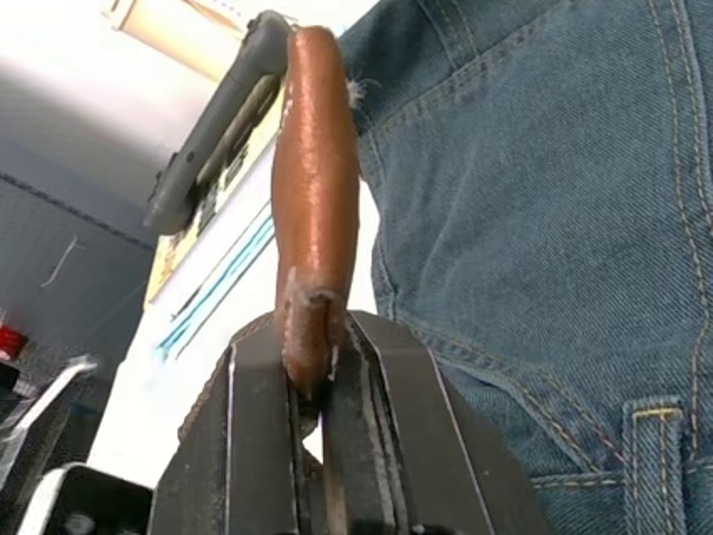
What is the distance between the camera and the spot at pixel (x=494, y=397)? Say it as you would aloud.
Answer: Twenty-three centimetres
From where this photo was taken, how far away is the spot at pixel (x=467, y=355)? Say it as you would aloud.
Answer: Twenty-six centimetres
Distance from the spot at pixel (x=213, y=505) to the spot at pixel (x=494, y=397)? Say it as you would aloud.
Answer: Nineteen centimetres
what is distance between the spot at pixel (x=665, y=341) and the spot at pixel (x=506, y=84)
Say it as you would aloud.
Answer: Sixteen centimetres
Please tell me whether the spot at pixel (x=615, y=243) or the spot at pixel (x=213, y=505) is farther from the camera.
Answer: The spot at pixel (x=615, y=243)
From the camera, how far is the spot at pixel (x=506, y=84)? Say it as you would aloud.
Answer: Thirty centimetres
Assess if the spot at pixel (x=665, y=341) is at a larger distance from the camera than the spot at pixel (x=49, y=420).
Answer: Yep
